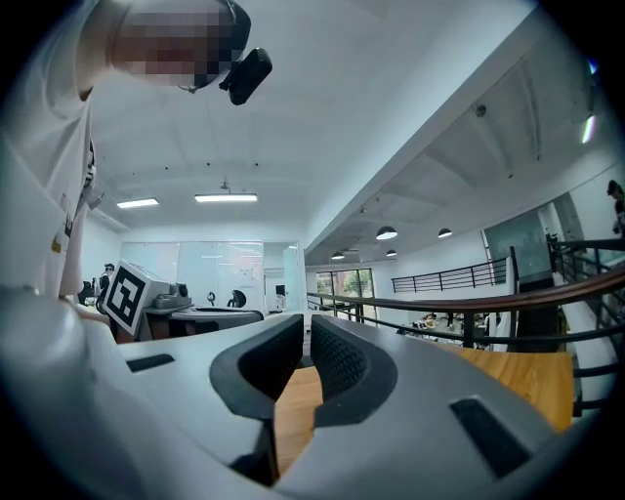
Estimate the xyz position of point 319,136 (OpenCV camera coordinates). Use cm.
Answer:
(18.2, -193.3, 227.3)

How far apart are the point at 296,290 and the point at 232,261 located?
178.3 centimetres

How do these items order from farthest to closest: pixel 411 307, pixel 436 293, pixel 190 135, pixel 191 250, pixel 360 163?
pixel 436 293
pixel 191 250
pixel 190 135
pixel 360 163
pixel 411 307

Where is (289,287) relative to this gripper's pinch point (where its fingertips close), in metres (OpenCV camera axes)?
(-0.577, 1.199, 4.034)

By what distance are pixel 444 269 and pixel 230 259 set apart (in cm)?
763.4

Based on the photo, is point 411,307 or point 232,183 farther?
point 232,183

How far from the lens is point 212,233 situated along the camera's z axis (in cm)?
327.5

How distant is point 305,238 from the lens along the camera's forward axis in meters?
3.867

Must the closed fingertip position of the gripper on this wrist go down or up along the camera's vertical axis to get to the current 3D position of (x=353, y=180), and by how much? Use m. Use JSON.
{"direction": "up", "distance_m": 0.814}

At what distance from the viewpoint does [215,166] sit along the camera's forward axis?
2.598 m

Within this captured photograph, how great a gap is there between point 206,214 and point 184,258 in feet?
4.095

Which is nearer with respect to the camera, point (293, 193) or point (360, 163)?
point (360, 163)

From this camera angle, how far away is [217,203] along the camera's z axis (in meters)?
3.427

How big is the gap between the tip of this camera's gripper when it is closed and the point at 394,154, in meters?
1.379

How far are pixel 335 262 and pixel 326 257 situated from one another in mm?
456

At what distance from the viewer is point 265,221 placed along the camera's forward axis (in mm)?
3715

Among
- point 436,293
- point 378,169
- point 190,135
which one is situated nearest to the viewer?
point 378,169

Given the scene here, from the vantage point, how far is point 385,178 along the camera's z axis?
1.282 metres

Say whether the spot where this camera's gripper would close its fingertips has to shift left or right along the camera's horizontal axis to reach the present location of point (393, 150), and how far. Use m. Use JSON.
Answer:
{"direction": "right", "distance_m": 0.695}

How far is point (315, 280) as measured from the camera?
21.628ft

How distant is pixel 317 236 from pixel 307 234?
32.25 inches

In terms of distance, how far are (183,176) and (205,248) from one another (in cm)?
178.0

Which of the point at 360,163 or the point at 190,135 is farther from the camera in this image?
the point at 190,135

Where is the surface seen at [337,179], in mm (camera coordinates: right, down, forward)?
(399, -941, 1994)

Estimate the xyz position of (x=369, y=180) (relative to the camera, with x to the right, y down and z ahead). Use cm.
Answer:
(59.6, -64.1, 133.5)

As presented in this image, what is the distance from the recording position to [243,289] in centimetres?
317.8

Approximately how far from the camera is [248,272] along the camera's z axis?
330.6 centimetres
